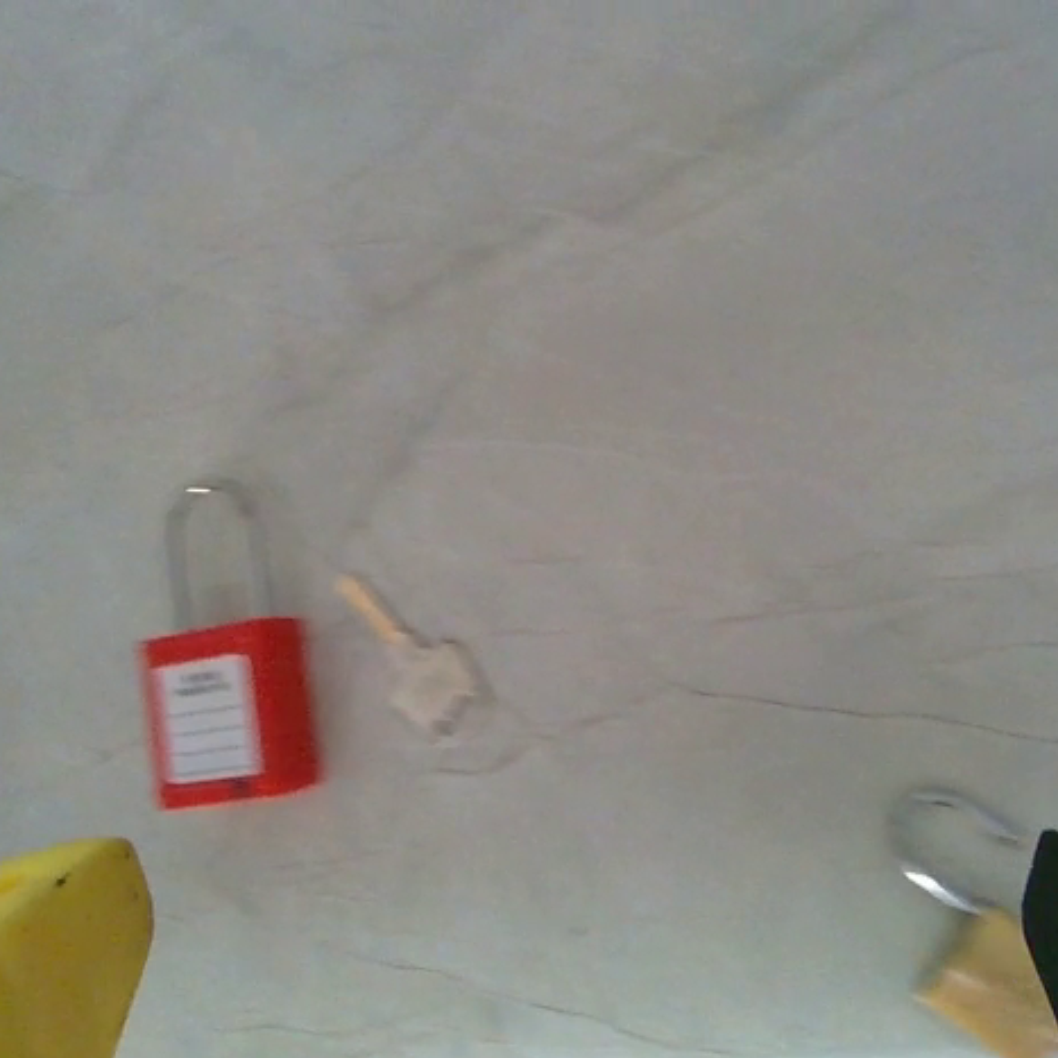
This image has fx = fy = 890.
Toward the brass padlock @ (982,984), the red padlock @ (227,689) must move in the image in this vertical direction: down.
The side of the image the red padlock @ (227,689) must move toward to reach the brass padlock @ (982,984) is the right.
